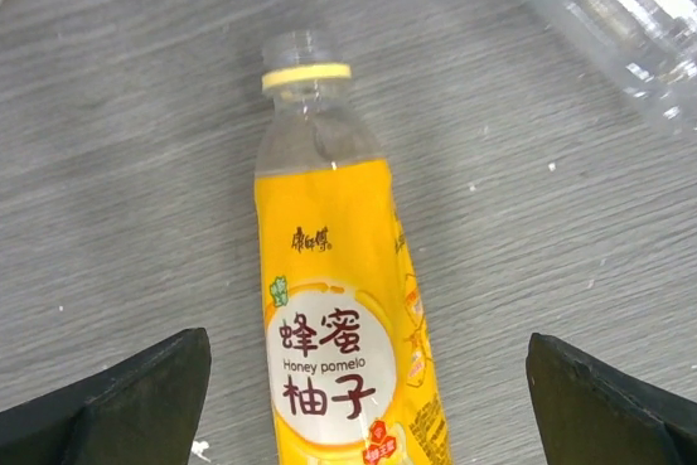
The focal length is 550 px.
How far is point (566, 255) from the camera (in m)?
0.238
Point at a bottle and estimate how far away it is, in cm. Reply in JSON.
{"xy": [362, 434], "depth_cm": 18.1}
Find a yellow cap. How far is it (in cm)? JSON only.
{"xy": [314, 71], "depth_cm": 17.8}
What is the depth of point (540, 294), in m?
0.241
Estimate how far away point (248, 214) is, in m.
0.218
